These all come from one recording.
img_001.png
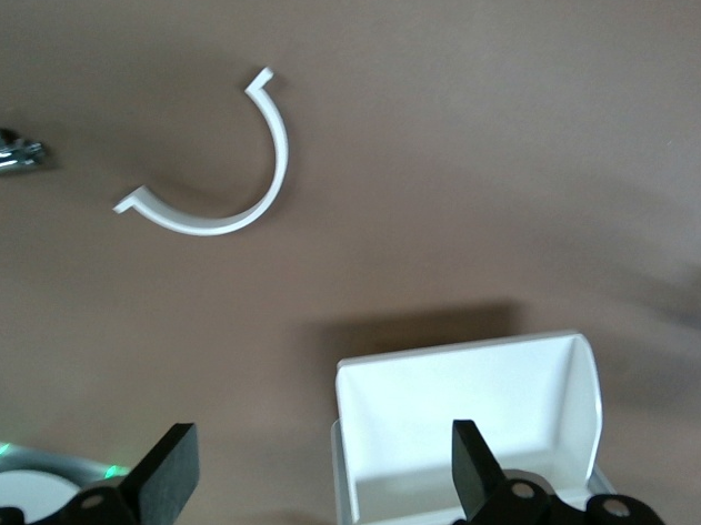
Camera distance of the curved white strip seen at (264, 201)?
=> 16.5 inches
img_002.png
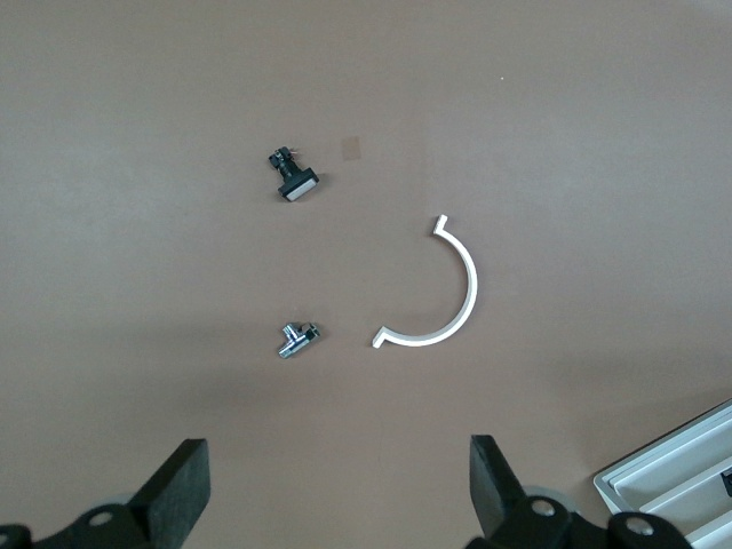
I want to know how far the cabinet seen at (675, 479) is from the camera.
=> 22.9 inches
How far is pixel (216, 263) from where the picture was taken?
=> 23.4 inches
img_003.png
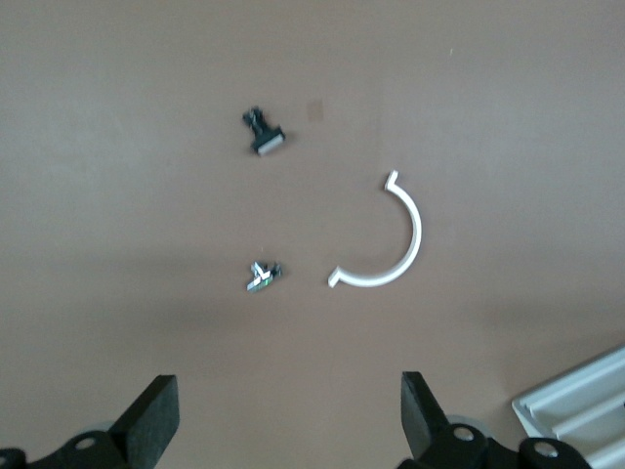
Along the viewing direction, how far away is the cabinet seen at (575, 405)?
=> 23.0 inches
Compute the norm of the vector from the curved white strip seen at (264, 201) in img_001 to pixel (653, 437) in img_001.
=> 26.4 inches
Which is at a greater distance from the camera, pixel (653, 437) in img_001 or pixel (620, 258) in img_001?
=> Pixel (653, 437) in img_001
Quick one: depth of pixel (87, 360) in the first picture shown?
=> 19.9 inches
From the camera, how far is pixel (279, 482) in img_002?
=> 24.6 inches
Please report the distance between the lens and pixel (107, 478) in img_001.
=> 23.3 inches
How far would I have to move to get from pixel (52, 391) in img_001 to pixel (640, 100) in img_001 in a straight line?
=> 28.6 inches
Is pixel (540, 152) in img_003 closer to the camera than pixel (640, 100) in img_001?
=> No
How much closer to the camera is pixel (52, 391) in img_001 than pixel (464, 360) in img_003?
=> 3.5 inches
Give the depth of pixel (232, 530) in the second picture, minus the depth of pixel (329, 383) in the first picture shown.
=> 3.3 inches
